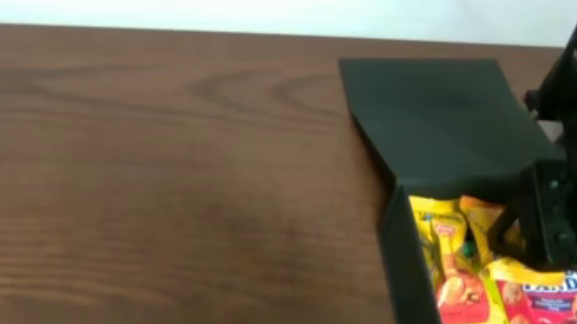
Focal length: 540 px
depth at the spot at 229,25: 693 millimetres
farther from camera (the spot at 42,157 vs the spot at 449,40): the spot at 449,40
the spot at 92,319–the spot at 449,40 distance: 552 millimetres
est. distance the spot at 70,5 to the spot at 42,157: 232 millimetres
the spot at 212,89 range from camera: 604 millimetres
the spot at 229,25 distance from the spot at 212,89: 129 millimetres
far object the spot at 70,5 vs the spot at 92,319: the spot at 70,5
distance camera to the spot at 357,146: 569 millimetres
